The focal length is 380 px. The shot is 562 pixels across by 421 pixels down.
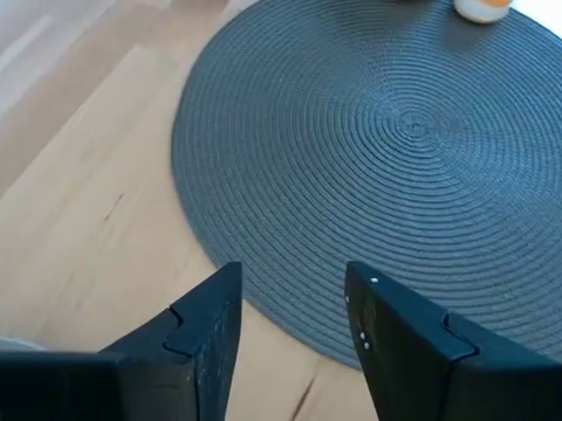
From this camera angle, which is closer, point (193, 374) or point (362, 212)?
point (193, 374)

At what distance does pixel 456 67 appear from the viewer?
36.4 centimetres

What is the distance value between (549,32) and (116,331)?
48.6 cm

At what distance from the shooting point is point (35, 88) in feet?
0.96

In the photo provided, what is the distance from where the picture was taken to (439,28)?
38.7cm

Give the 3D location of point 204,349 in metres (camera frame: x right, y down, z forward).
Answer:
(-0.013, 0.023, 0.061)

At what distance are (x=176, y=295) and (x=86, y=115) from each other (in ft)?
0.54

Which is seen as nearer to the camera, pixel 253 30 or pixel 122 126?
pixel 122 126

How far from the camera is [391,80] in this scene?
0.34 metres

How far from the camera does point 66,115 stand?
285 mm

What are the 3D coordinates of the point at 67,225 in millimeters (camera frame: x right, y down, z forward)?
(-146, 10, 246)

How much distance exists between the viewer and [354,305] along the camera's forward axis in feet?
0.32

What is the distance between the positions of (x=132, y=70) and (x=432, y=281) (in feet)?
0.94

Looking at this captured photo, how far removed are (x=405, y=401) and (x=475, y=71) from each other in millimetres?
368

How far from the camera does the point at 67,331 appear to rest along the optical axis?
0.713 feet

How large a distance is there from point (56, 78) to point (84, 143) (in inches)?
2.87

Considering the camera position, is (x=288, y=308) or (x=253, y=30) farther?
(x=253, y=30)

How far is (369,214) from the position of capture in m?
0.28

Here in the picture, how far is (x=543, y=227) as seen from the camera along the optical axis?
0.30 m

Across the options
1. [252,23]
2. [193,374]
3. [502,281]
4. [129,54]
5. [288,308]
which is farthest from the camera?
[252,23]

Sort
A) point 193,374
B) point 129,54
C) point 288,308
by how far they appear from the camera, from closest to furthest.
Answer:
point 193,374
point 288,308
point 129,54

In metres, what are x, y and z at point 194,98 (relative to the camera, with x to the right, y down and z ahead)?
(-0.071, -0.092, 0.308)
